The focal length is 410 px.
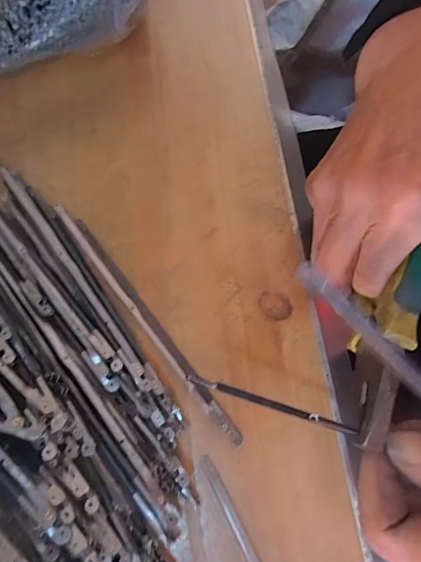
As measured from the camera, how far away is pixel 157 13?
32.6cm

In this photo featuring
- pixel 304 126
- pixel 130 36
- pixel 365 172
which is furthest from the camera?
pixel 304 126

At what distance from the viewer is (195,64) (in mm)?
318

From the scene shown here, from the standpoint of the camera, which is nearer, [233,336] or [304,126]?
[233,336]

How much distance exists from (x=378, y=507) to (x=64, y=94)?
1.043 feet

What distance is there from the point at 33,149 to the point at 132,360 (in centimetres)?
17.1

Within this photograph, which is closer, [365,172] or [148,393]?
[365,172]

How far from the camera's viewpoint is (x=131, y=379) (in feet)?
0.721

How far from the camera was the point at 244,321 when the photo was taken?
0.248m

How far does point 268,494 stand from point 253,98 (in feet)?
0.875

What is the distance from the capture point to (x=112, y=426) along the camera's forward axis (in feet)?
0.676

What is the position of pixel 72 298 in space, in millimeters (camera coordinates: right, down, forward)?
(-82, 10, 241)

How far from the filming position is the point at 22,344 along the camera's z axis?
8.33 inches

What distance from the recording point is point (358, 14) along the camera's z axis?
645 mm

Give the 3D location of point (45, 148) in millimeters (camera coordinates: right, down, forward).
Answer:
(-117, -94, 288)

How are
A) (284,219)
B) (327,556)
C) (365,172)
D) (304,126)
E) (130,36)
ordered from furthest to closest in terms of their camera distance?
(304,126), (130,36), (284,219), (327,556), (365,172)

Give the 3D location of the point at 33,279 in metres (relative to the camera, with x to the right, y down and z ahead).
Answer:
(-0.103, -0.001, 0.237)

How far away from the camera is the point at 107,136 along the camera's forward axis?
11.49 inches

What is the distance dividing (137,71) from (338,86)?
596mm

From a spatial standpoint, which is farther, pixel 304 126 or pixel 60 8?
pixel 304 126

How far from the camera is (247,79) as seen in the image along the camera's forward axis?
0.317 m

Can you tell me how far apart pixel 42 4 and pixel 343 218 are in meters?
0.240

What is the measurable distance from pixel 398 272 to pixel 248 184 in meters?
0.126
